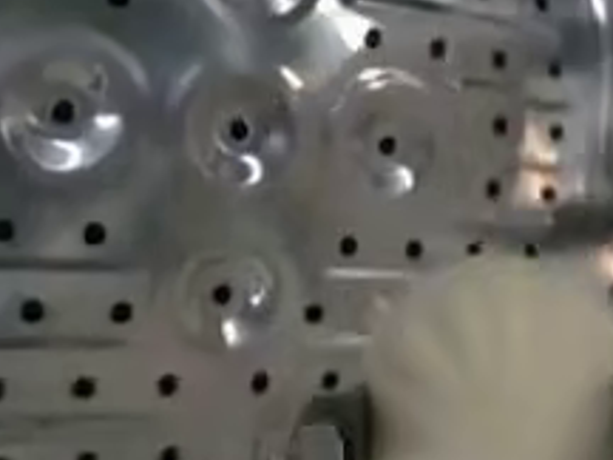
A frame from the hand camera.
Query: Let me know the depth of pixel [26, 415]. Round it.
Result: Its depth is about 11 inches.
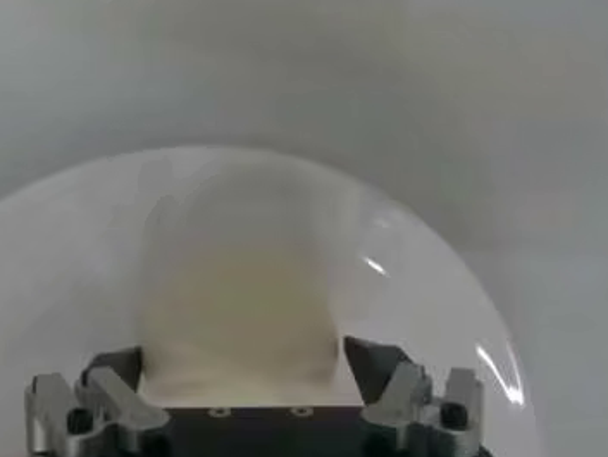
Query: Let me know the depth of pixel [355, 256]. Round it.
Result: Its depth is about 10 inches.
